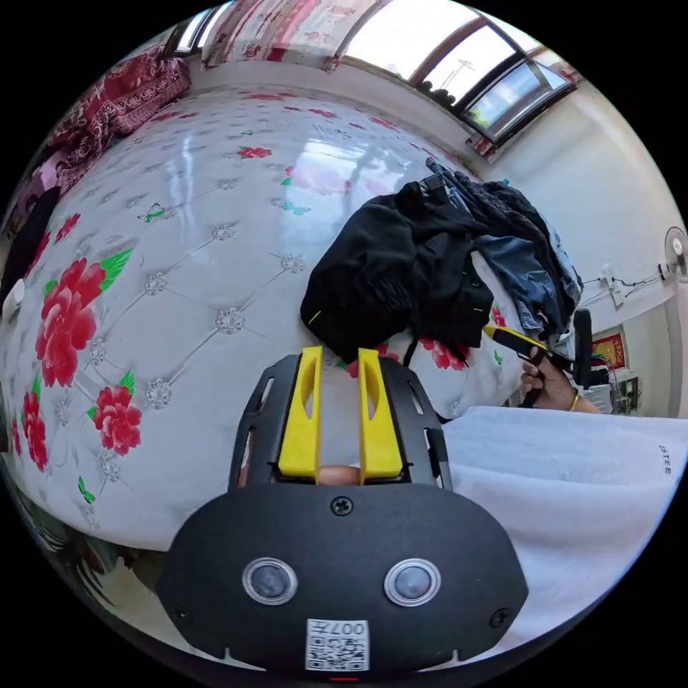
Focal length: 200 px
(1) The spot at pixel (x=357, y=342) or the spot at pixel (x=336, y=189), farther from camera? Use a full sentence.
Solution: Between the spot at pixel (x=357, y=342) and the spot at pixel (x=336, y=189), the more distant from the lens is the spot at pixel (x=336, y=189).
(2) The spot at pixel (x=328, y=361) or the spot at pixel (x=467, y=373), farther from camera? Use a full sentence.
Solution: Between the spot at pixel (x=328, y=361) and the spot at pixel (x=467, y=373), the more distant from the lens is the spot at pixel (x=467, y=373).
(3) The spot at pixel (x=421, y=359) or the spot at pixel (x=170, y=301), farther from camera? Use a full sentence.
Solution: Between the spot at pixel (x=421, y=359) and the spot at pixel (x=170, y=301), the more distant from the lens is the spot at pixel (x=421, y=359).
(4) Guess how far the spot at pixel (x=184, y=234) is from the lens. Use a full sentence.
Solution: The spot at pixel (x=184, y=234) appears at a camera distance of 198mm.
